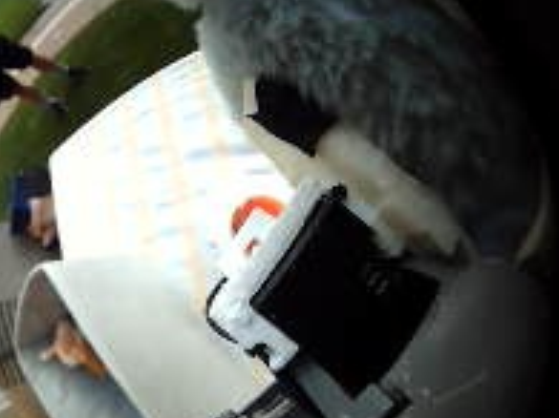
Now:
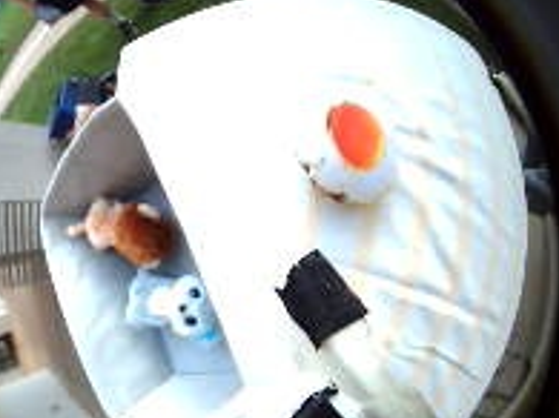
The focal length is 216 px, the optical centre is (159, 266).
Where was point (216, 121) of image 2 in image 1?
[143, 228]
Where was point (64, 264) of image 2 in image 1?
[46, 387]
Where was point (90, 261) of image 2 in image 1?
[69, 379]
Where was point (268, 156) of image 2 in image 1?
[195, 254]
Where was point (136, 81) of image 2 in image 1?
[67, 193]
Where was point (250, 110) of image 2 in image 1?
[169, 212]
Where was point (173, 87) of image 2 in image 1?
[99, 197]
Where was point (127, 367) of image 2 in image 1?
out of view
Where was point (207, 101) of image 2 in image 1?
[131, 209]
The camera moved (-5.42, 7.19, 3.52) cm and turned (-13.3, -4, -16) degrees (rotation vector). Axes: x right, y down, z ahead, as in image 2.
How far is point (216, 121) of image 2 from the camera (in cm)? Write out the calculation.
Same point in image 1: (143, 228)
Lens distortion: too large to triangulate
Depth ≈ 25.6 cm
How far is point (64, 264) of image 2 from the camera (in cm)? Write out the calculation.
Same point in image 1: (46, 387)
Lens distortion: too large to triangulate
Depth ≈ 31.2 cm
